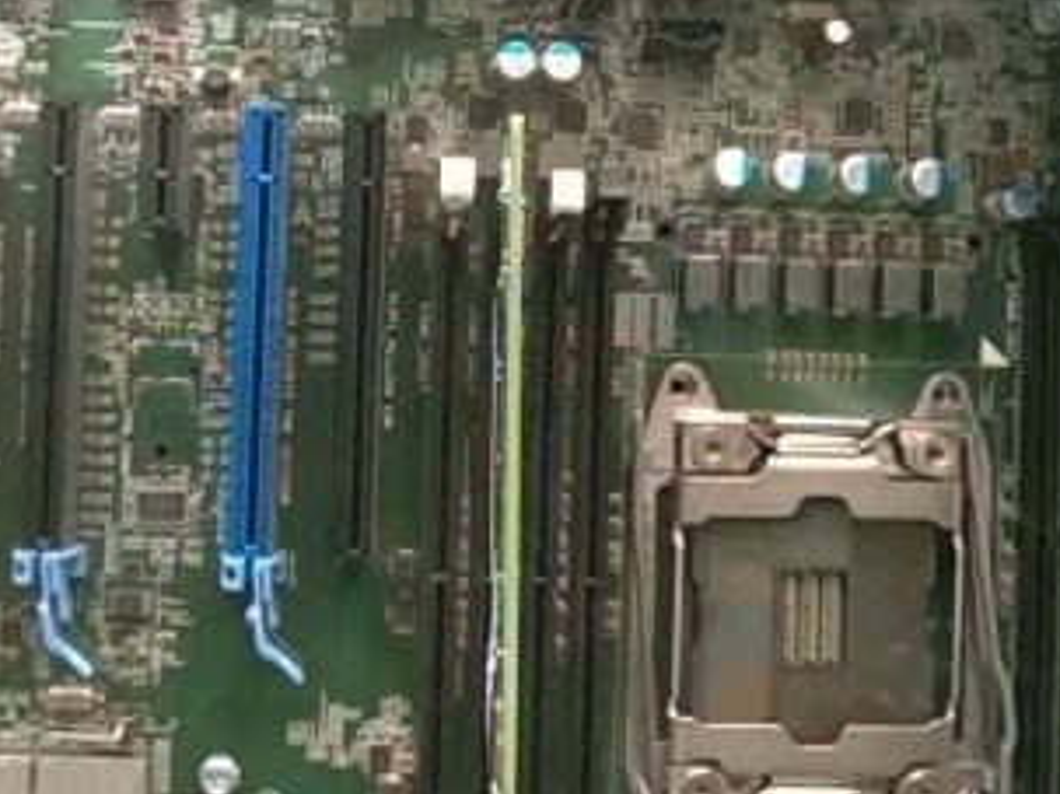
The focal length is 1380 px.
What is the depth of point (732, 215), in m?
0.29
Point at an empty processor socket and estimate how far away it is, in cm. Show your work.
Location: (802, 606)
Endpoints: (628, 613), (984, 617)
Apparent span = √((984 − 628)² + (617 − 613)²) = 356 px
True span ≈ 7.6 cm
Distance from the camera = focal length × true span ÷ apparent span = 1380 × 7.6 ÷ 356 = 29.5 cm
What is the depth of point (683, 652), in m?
0.28
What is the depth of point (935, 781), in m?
0.28
